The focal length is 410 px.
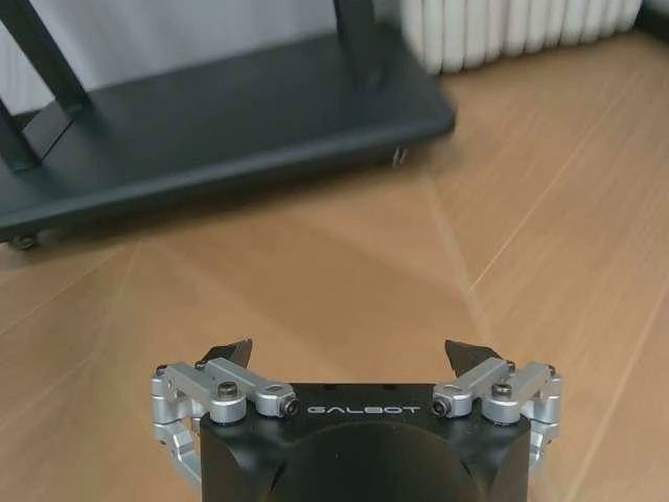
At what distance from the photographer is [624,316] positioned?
34.3 centimetres

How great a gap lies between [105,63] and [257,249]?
62.3 centimetres

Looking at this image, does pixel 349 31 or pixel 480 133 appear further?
pixel 480 133

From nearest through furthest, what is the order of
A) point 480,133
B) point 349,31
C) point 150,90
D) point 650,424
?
1. point 650,424
2. point 349,31
3. point 480,133
4. point 150,90

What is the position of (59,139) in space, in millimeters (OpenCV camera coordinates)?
(-425, -181, 639)

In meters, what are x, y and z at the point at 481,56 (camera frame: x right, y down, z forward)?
(0.257, -0.333, 0.684)

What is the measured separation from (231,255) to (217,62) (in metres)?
0.418

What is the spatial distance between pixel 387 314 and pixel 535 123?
362 millimetres

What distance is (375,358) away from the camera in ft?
1.194

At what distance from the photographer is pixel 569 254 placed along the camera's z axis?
1.308 ft

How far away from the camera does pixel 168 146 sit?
0.542 meters

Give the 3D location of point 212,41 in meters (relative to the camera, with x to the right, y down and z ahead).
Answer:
(-0.230, -0.422, 0.803)

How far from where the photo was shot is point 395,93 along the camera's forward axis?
505 millimetres

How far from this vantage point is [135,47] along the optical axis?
80.4 cm

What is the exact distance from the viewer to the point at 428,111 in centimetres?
46.6

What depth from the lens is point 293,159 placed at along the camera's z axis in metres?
0.471

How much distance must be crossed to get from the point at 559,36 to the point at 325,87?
0.427 meters

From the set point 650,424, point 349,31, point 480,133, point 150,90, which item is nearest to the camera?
point 650,424

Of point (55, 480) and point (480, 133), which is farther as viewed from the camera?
point (480, 133)

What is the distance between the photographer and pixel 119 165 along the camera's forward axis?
21.17 inches

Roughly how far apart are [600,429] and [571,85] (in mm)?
511

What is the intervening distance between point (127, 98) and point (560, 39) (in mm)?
742

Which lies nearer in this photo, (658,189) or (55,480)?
(55,480)
